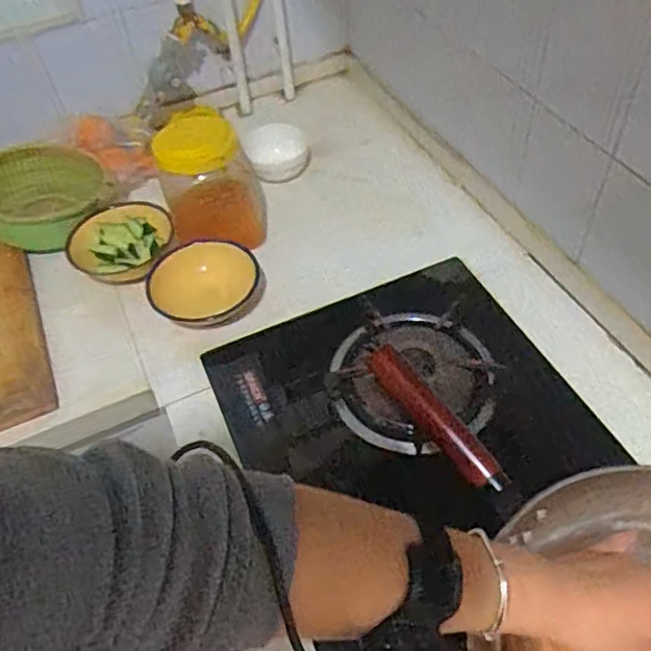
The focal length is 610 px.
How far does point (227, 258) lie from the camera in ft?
2.933

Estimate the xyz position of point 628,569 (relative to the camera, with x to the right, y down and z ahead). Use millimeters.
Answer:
(204, 164, 406)

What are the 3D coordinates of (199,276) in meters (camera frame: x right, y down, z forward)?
(-0.180, -0.070, 0.884)

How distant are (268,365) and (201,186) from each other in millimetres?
278

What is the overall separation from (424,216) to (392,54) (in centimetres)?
52.9

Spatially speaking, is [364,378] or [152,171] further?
[152,171]

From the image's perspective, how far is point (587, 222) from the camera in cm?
81.2

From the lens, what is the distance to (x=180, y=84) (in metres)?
1.101

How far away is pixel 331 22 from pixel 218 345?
0.785 meters

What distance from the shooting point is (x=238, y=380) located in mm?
826

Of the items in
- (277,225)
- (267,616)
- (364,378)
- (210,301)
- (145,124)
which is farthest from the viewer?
(145,124)

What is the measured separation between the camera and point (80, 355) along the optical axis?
2.963 ft

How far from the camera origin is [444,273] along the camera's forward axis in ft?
2.890

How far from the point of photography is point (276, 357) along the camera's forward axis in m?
0.845

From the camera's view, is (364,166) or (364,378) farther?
(364,166)

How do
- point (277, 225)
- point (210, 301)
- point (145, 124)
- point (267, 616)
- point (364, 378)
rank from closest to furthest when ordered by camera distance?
point (267, 616) < point (364, 378) < point (210, 301) < point (277, 225) < point (145, 124)

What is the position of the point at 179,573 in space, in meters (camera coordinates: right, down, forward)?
(-0.067, 0.114, 0.288)

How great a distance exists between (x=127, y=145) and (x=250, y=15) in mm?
331

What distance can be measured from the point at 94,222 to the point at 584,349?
0.750m

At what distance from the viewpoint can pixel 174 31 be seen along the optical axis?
1.085 metres

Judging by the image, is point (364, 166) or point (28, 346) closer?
point (28, 346)

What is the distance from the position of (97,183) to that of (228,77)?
34.2 centimetres

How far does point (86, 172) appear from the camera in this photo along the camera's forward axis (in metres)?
1.094
